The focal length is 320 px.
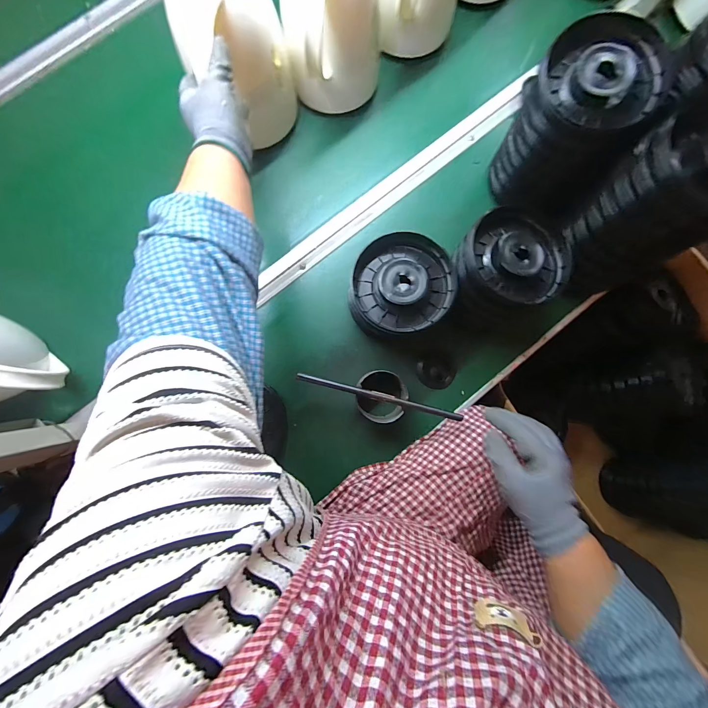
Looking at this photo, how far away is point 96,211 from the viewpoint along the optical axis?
62.5cm

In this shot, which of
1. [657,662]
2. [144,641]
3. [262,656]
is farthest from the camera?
[657,662]

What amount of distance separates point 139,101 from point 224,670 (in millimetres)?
815

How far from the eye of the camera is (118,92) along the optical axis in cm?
56.8

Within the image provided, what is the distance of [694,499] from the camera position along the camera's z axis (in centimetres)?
71.7

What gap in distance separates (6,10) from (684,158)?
1.011m

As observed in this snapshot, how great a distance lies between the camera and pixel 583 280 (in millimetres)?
497

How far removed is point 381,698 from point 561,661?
17.4cm

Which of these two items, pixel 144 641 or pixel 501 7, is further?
pixel 501 7

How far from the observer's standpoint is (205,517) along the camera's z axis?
6.46 inches

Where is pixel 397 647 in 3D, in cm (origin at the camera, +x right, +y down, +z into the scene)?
(2.7, 17.9, 19.6)

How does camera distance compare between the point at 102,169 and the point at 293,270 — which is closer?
the point at 293,270

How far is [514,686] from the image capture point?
0.590 ft

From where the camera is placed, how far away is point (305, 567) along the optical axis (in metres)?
0.195

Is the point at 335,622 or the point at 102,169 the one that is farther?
the point at 102,169

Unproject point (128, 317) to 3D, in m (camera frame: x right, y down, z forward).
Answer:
(-0.170, -0.027, 0.242)

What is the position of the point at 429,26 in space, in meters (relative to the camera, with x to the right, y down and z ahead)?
(0.120, -0.521, 0.511)

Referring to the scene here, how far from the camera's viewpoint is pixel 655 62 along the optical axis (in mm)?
382

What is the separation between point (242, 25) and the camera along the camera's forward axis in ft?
1.205

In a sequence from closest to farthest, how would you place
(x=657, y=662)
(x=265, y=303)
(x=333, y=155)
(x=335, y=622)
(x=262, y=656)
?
(x=262, y=656)
(x=335, y=622)
(x=657, y=662)
(x=265, y=303)
(x=333, y=155)

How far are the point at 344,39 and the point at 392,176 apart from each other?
0.183 meters

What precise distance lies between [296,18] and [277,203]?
0.771ft

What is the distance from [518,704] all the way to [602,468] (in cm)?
93.7
